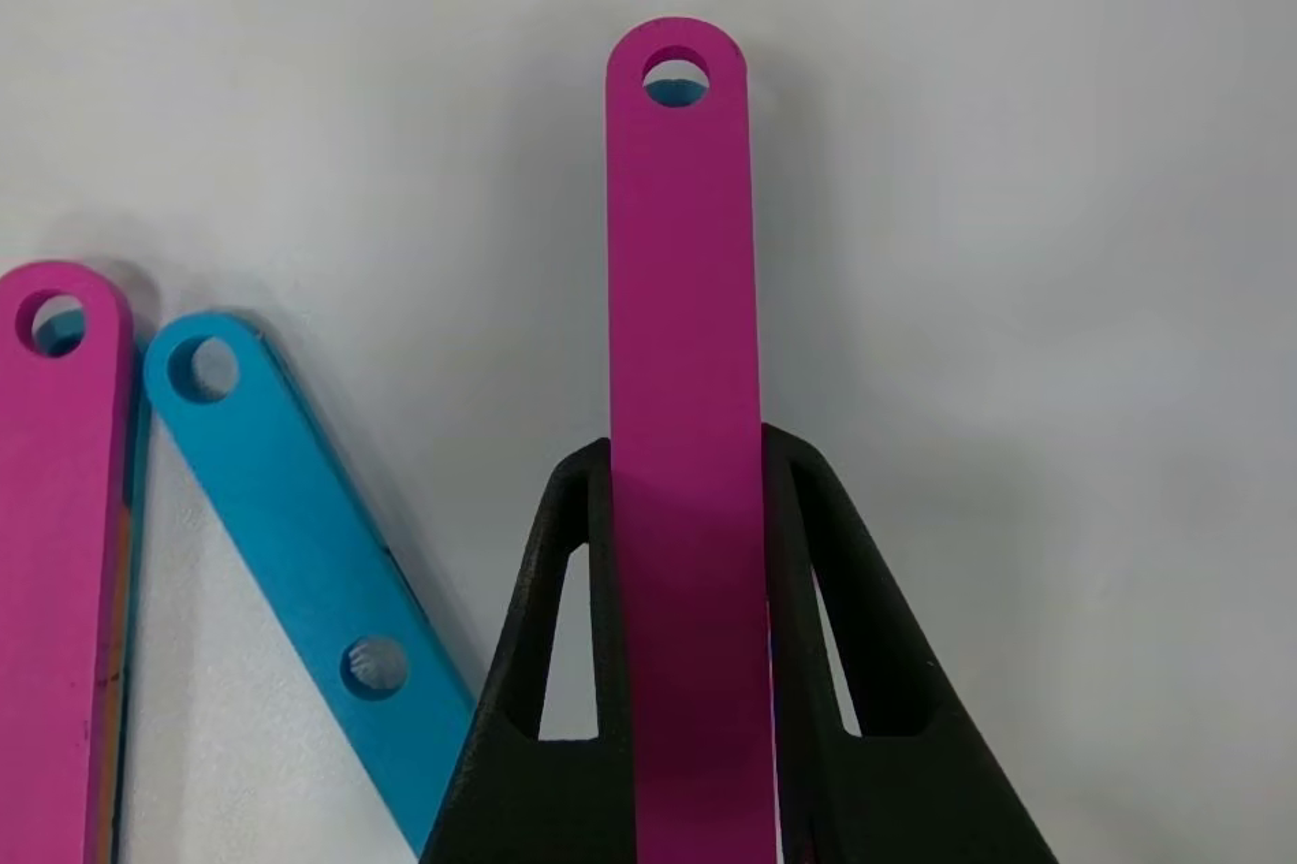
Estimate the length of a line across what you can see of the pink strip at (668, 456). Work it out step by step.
True size ≈ 2.0 cm
Opposite edges: (611, 459), (763, 453)
Apparent size = √((763 − 611)² + (459 − 453)²) = 152 px
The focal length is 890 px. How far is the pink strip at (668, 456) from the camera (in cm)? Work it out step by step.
Distance = focal length × true size ÷ apparent size = 890 × 2.0 ÷ 152 = 11.7 cm
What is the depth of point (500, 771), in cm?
8.2
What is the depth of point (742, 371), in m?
0.119
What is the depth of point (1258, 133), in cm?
15.0
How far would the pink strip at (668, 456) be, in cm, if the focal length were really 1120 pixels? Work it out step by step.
Distance = focal length × true size ÷ apparent size = 1120 × 2.0 ÷ 152 = 14.7 cm
